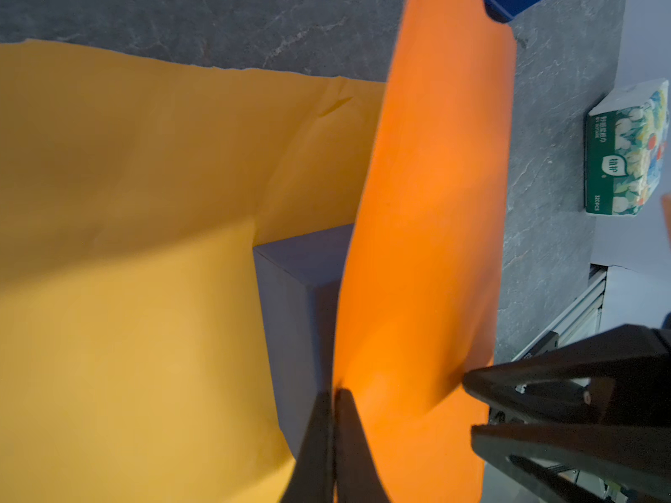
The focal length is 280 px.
Prompt: Range to the slate-blue box located at 295,279? (Unit: centimetres) A rough figure will do. Tell me briefly.
Response: Its depth is about 12 centimetres.

Prompt: Tell me the distance between the camera and the surface at 160,125. (Unit: centimetres) A rough figure will do. Tell me briefly.
Response: Close to 13 centimetres.

Prompt: Between the surface at 160,125 and the slate-blue box located at 295,279, how far is it? (Unit: centimetres) A rough figure will do. Tell me briefly.
Response: About 9 centimetres, straight-line.

Prompt: Along the viewing direction, how far away is the surface at 446,178? (Unit: centimetres) A rough figure will do. Tell me briefly.
Response: I'd say 11 centimetres.

Prompt: how far away is the surface at 546,426 from the camera in this shot
(Unit: centimetres) A rough figure will do. Tell me briefly.
Response: It's 12 centimetres away.

Prompt: Which has the lower depth value, the surface at 162,317 or the surface at 641,457? Tell me briefly.
Response: It looks like the surface at 641,457 is nearer.

Prompt: Please verify whether the lens is less than 7 centimetres from the surface at 311,21. Answer yes or no.
Response: No.

